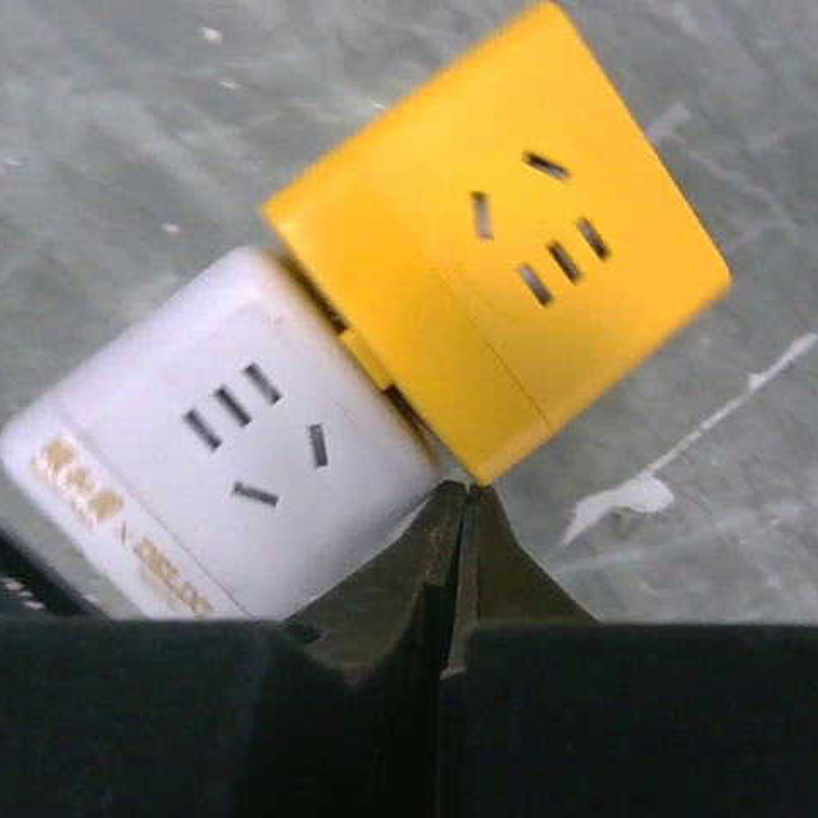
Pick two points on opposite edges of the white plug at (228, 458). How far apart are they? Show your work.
Actual size ≈ 5.4 cm
Opposite edges: (95, 565), (352, 360)
Apparent size = √((352 − 95)² + (565 − 360)²) = 329 px
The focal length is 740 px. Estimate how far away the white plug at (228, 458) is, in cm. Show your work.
Depth = focal length × actual size ÷ apparent size = 740 × 5.4 ÷ 329 = 12.1 cm
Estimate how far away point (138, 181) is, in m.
0.170
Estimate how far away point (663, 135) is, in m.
0.181
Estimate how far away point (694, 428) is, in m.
0.198
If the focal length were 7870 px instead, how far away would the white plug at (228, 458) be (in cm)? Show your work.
Depth = focal length × actual size ÷ apparent size = 7870 × 5.4 ÷ 329 = 129.2 cm
